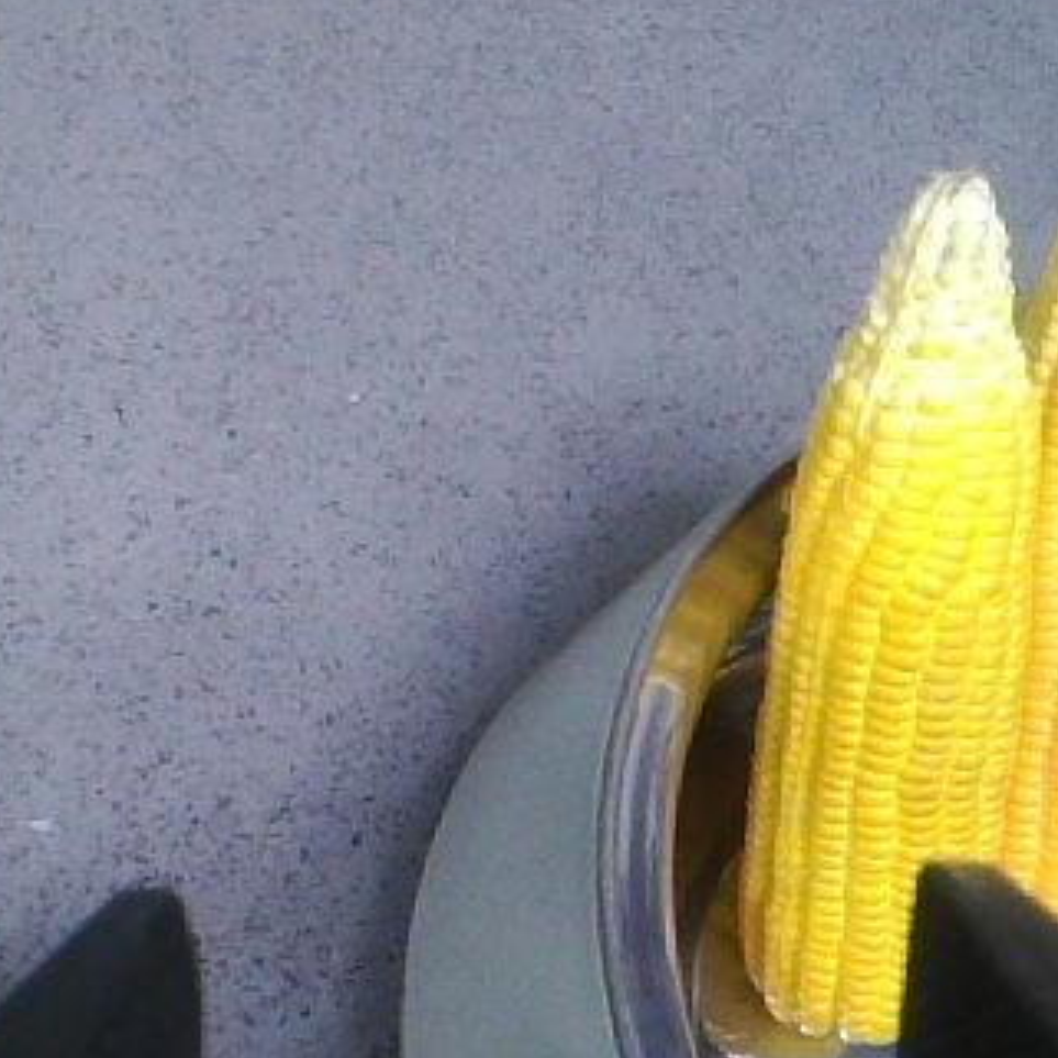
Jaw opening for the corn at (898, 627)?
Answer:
Around 4.3 centimeters
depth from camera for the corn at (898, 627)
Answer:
Around 28.5 centimeters
